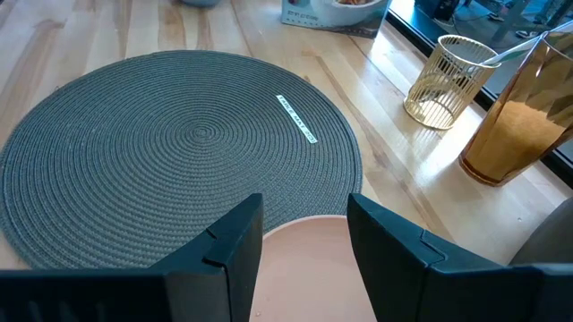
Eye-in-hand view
Does the end effector have to travel left to line up with the amber tumbler at (524,129)?
Answer: no
After a 36 centimetres push forward along its pointing axis, is the end effector still shy of the amber tumbler at (524,129)?
Answer: no
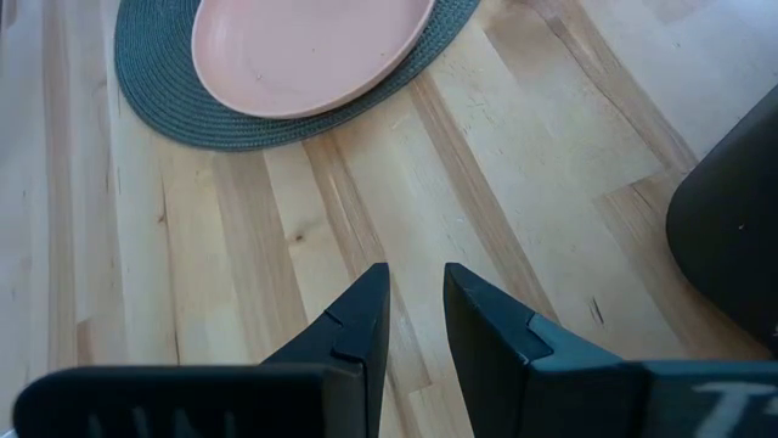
Does the end effector have to travel left to line up with the pink plate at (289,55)?
Answer: yes
After a 44 centimetres push forward along its pointing axis, is the end effector still shy of the pink plate?
Answer: no
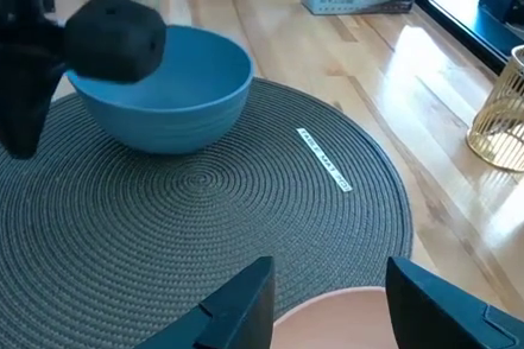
Does the end effector have to travel left to line up with the small blue bowl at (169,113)?
Answer: yes
After a 8.1 centimetres push forward along its pointing axis, is the end effector still shy of the small blue bowl?
Answer: yes
